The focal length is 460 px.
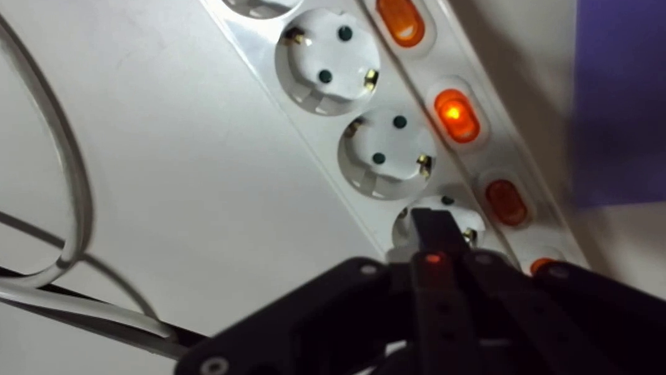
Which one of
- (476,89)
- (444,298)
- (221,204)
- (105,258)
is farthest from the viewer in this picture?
(105,258)

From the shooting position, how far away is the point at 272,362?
0.089 m

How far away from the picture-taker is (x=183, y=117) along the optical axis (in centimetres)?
23.4

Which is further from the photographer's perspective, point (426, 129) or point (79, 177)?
point (79, 177)

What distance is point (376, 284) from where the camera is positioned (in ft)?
0.377

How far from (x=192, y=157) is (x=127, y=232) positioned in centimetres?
7.1

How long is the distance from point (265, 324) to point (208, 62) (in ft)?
0.512

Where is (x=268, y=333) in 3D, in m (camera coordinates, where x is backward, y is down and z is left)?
(-0.096, 0.030, 0.013)

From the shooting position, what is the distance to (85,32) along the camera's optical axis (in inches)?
8.79

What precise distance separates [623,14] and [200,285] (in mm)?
258

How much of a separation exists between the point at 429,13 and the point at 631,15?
87mm

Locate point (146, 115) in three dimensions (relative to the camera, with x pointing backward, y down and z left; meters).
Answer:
(-0.238, -0.037, 0.095)

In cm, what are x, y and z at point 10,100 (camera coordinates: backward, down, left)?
(-24.8, -4.6, 16.8)

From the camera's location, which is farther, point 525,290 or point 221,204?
point 221,204

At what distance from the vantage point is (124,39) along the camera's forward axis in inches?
8.72

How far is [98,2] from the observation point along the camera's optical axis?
0.216 meters

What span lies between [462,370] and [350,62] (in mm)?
133

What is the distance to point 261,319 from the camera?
3.96 inches

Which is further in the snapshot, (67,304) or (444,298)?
(67,304)

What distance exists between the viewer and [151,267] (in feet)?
0.934

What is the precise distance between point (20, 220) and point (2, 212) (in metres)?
0.012

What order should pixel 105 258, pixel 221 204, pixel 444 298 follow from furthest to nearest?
pixel 105 258 > pixel 221 204 > pixel 444 298

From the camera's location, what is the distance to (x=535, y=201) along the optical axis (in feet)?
0.603
